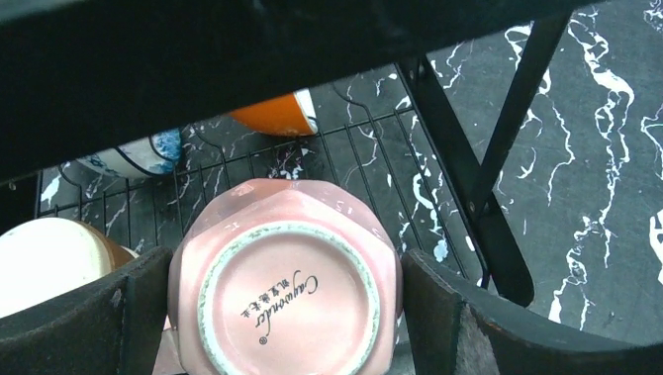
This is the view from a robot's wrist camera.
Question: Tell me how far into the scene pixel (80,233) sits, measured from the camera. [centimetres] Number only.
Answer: 18.0

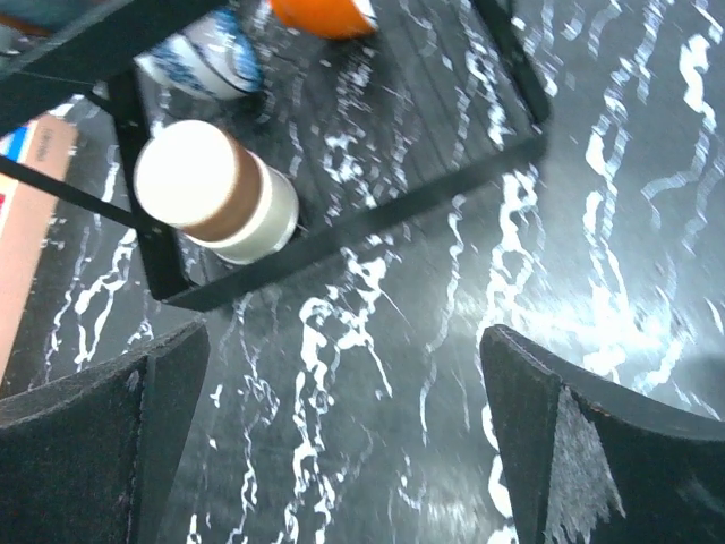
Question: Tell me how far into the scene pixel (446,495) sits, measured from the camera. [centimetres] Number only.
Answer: 31.1

